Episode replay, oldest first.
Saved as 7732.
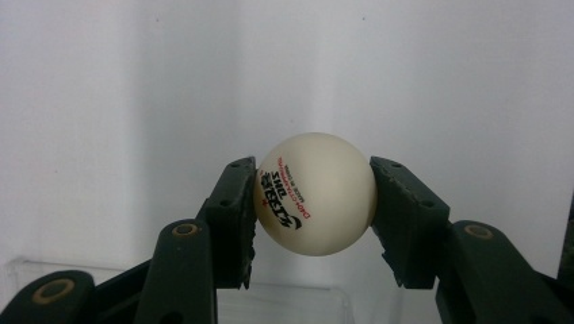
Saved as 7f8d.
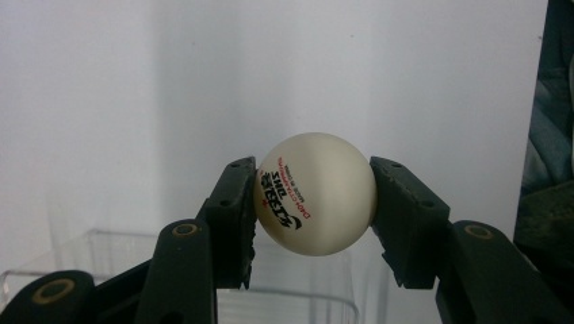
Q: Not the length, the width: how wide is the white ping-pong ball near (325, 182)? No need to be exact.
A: Probably around 3 centimetres.
